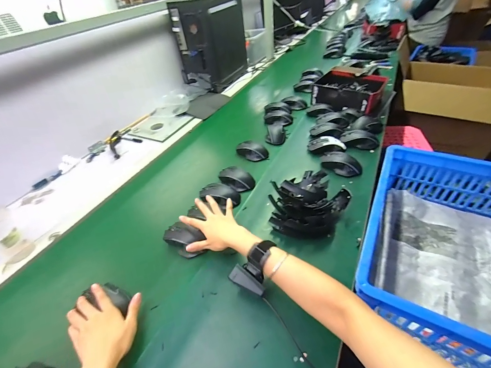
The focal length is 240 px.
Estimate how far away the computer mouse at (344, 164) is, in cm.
69.6
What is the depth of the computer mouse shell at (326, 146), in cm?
75.6
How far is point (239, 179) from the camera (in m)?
0.689
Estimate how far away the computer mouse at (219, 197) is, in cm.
65.6
